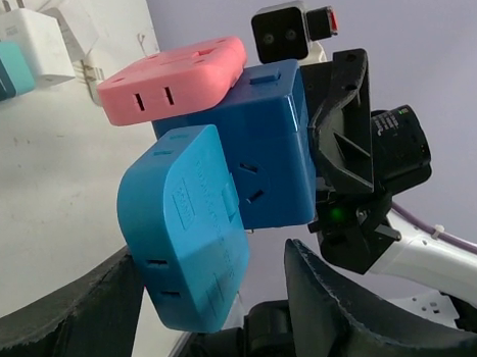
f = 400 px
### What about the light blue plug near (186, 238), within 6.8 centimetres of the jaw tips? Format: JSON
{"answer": true}

